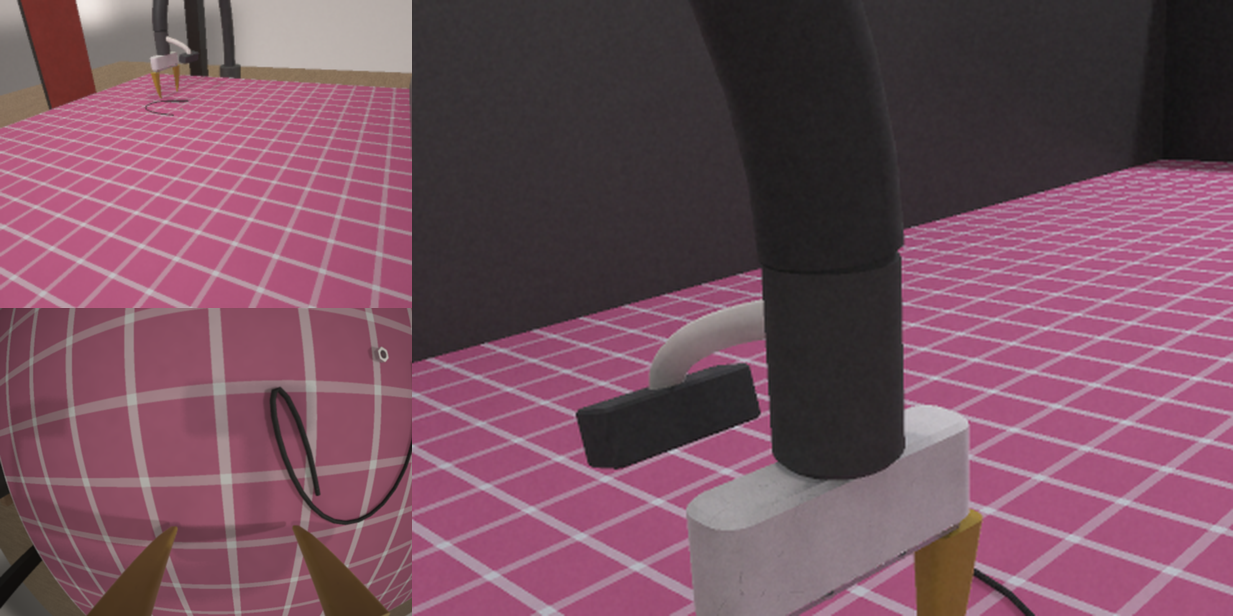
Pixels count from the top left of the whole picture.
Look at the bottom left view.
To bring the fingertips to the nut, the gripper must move 11 cm to the right, 13 cm up and 1 cm forward.
